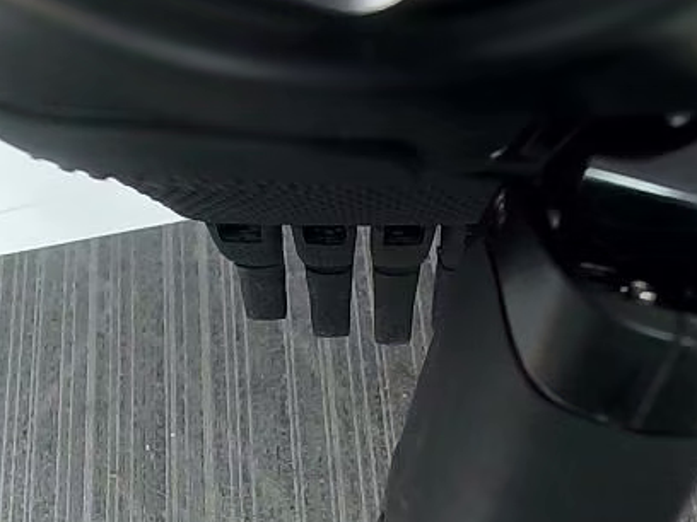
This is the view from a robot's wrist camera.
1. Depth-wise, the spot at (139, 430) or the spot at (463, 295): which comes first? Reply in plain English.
Of the two, the spot at (139, 430) and the spot at (463, 295), the one nearest the camera is the spot at (463, 295).
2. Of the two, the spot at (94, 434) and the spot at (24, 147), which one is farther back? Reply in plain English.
Of the spot at (94, 434) and the spot at (24, 147), the more remote from the camera is the spot at (94, 434).
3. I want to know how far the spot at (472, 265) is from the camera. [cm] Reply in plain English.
From the viewpoint of this photo, the spot at (472, 265) is 6.4 centimetres away.
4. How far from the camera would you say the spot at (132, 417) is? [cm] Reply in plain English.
The distance from the camera to the spot at (132, 417) is 59.2 centimetres.
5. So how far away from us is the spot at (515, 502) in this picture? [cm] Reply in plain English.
In camera coordinates, the spot at (515, 502) has a depth of 5.9 centimetres.
